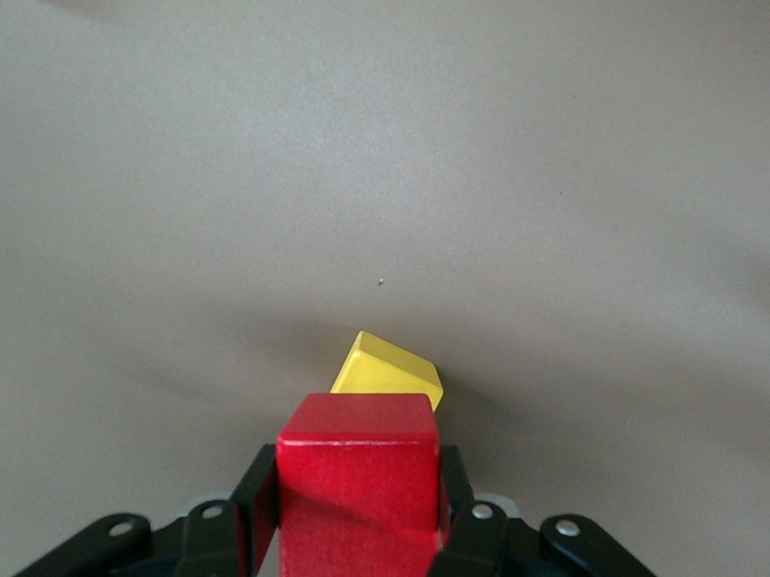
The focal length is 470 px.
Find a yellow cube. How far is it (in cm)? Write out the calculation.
Pixel: (388, 374)
Edges: (346, 360), (439, 403)
Size in pixels = √((439 - 346)² + (403 - 360)²) = 102 px
Physical size ≈ 5.1 cm
Distance from the camera = focal length × physical size / size in pixels = 470 × 5.1 / 102 = 23.5 cm
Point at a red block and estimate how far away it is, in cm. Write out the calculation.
Pixel: (359, 479)
Edges: (279, 485), (439, 485)
Size in pixels = 439 - 279 = 160 px
Physical size ≈ 4.7 cm
Distance from the camera = focal length × physical size / size in pixels = 470 × 4.7 / 160 = 13.8 cm
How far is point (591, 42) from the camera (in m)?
0.254
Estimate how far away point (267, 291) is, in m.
0.271
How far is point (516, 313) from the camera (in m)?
0.275
